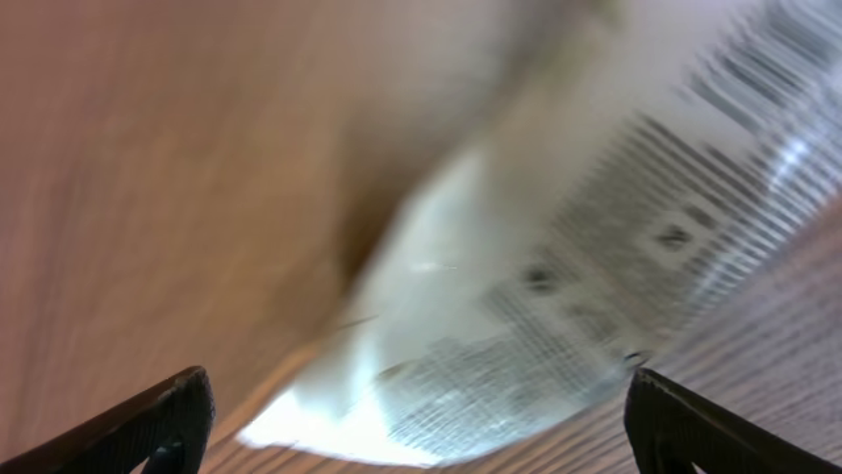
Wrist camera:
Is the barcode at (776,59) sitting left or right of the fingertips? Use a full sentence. To center on the barcode at (776,59), the arm must translate right.
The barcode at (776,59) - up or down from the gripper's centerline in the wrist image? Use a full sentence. In the camera picture, the vertical way to aim at the barcode at (776,59) is up.
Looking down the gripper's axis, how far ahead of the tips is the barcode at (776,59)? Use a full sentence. Along the gripper's pointing direction, the barcode at (776,59) lies ahead of the fingertips by 3.7 centimeters.
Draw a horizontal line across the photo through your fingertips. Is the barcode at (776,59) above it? Yes.
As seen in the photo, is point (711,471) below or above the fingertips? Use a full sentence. In the photo, point (711,471) is below the fingertips.
